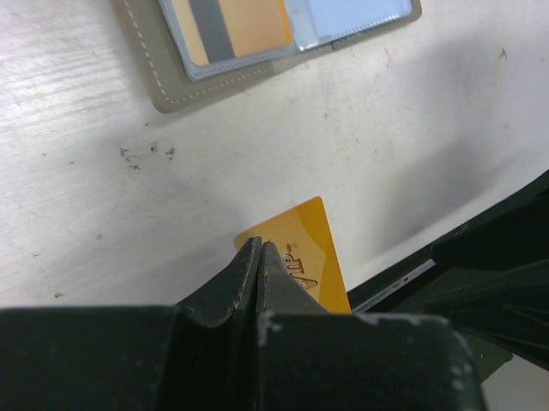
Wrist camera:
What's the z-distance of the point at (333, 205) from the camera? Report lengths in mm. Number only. 190
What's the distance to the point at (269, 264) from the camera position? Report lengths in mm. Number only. 111
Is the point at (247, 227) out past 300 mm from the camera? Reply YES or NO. NO
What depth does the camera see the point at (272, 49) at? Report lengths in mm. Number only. 137
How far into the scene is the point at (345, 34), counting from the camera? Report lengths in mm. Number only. 157
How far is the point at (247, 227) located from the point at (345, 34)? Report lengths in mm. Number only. 103
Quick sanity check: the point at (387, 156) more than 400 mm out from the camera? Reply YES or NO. NO
